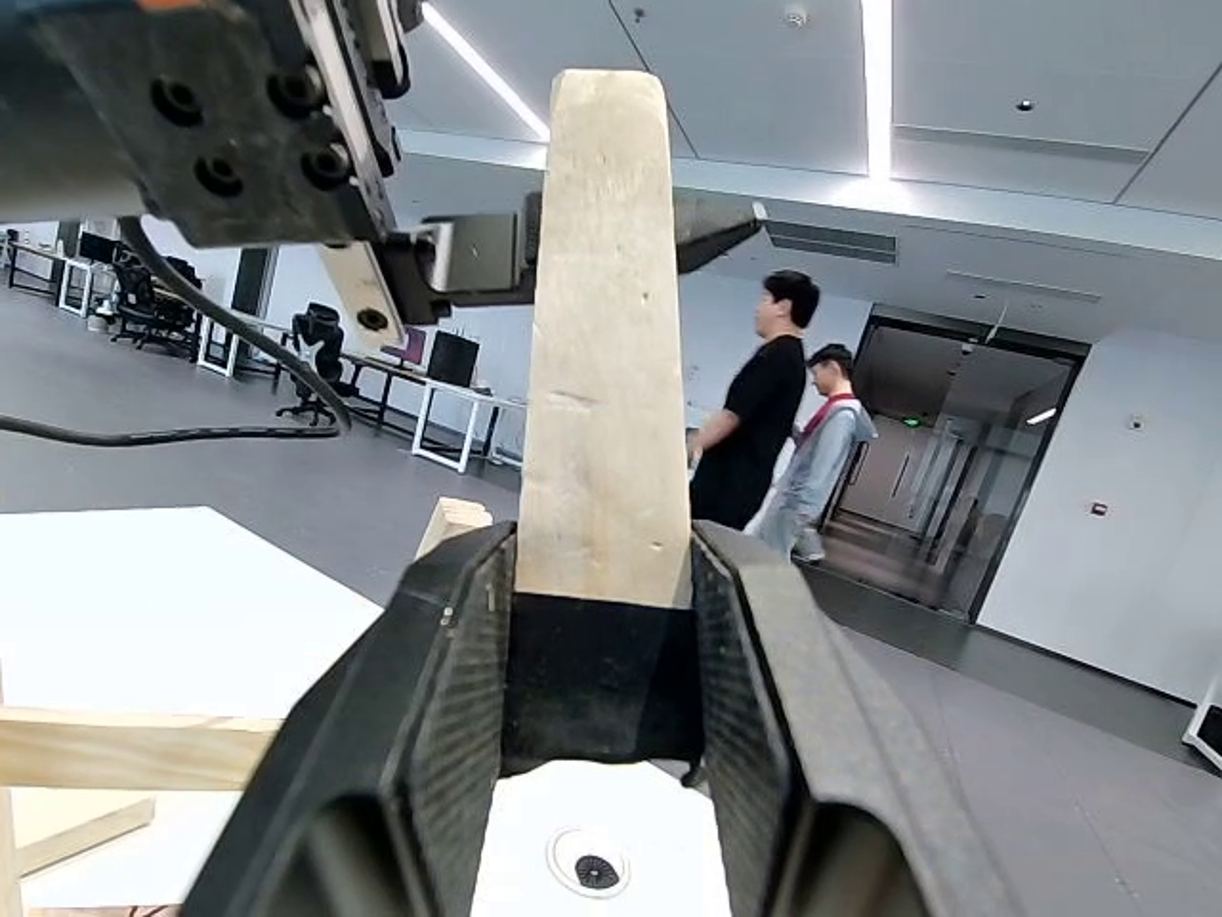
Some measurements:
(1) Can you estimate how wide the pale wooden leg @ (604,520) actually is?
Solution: 26 millimetres
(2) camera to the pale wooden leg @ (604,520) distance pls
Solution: 92 millimetres
